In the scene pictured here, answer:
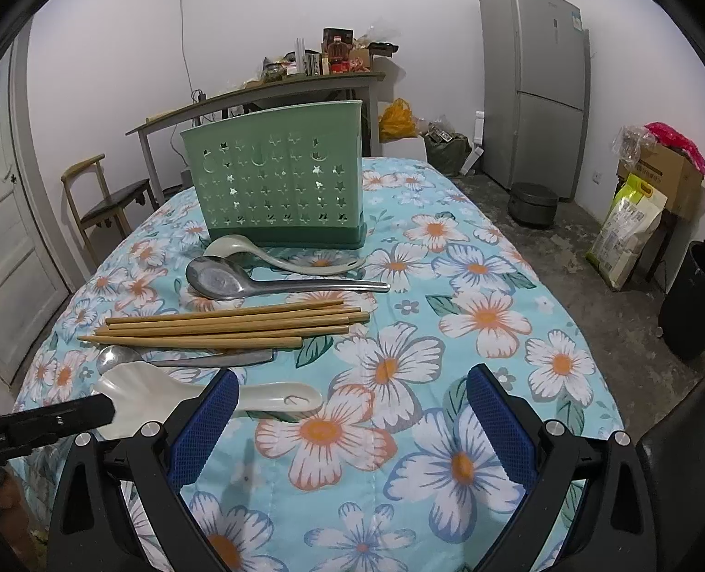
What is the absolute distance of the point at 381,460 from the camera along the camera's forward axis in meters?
0.119

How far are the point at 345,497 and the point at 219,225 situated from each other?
28.8 centimetres

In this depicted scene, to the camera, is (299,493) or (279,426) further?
(279,426)

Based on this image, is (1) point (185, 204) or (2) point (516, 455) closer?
(2) point (516, 455)

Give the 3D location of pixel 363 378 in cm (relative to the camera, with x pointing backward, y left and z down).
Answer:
(-16.0, -0.7, 5.4)

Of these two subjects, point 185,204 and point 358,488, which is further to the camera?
point 185,204

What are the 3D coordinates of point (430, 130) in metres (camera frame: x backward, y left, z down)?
(-1.777, -0.570, -1.138)

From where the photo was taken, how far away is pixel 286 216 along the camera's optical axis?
0.272 meters

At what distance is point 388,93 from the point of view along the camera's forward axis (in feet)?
5.993

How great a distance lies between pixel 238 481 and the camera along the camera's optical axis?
0.109m

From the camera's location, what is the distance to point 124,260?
0.272m

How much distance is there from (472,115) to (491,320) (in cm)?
235.3

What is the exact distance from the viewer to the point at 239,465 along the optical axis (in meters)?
0.115

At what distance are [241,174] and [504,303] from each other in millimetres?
261

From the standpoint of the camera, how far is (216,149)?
22.8 cm

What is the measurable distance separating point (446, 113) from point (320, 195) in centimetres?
222.1

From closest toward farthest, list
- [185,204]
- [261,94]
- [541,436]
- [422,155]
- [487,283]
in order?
1. [541,436]
2. [487,283]
3. [185,204]
4. [261,94]
5. [422,155]

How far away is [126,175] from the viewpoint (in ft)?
4.326

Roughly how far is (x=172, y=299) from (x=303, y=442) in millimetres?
183

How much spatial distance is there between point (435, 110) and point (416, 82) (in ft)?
0.929

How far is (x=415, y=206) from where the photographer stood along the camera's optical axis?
32.4 centimetres

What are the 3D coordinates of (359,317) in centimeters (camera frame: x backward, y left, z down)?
(-19.8, -0.5, 2.2)

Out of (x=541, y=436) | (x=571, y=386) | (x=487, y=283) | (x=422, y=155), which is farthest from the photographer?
(x=422, y=155)
